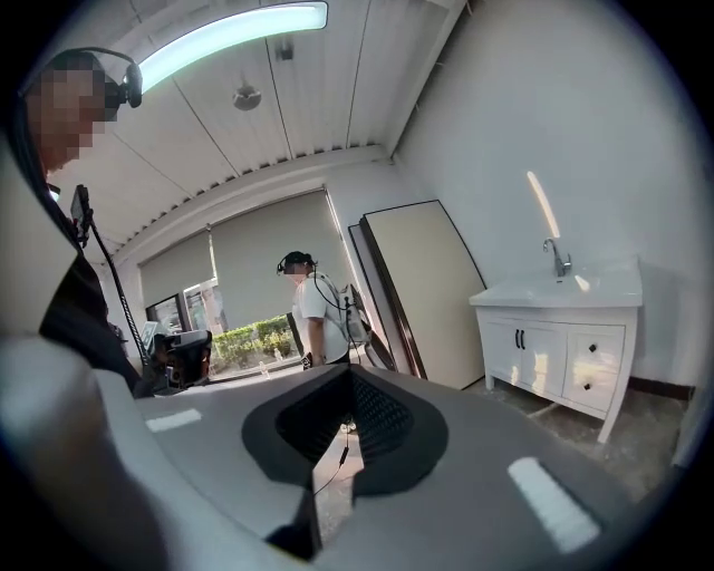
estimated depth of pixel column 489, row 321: 39.5 inches
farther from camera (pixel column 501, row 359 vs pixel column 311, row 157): pixel column 311, row 157
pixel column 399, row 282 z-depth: 57.4 inches
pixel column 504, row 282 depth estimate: 46.2 inches
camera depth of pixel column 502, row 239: 44.7 inches
